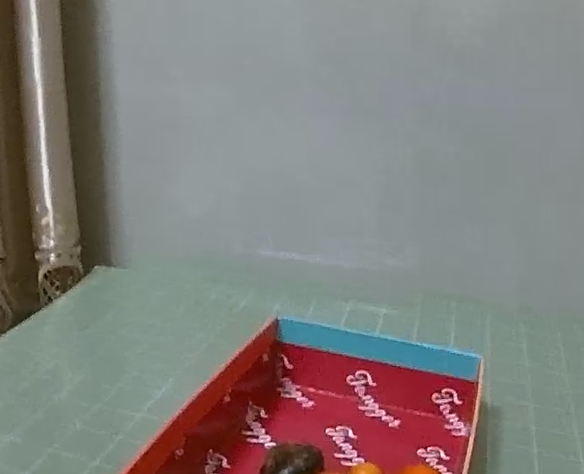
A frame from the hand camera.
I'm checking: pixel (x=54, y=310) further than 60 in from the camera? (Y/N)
N
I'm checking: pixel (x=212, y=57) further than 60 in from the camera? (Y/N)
N
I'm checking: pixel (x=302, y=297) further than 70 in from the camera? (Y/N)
N
